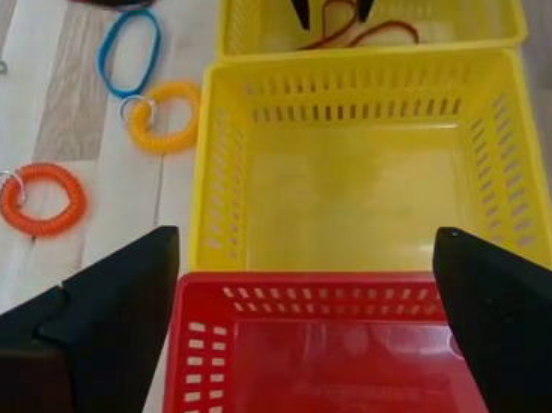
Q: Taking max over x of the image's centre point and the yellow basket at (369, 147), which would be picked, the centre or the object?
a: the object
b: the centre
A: a
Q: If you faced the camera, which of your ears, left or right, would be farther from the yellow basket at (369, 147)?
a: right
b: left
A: a
